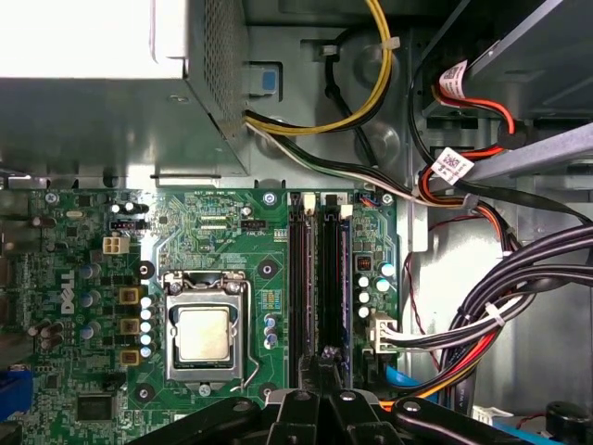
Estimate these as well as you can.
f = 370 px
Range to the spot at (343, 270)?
Somewhere near 21.2 cm.
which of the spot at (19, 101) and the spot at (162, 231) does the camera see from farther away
The spot at (162, 231), by depth.
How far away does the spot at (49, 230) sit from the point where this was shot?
It's about 22.4 cm away.
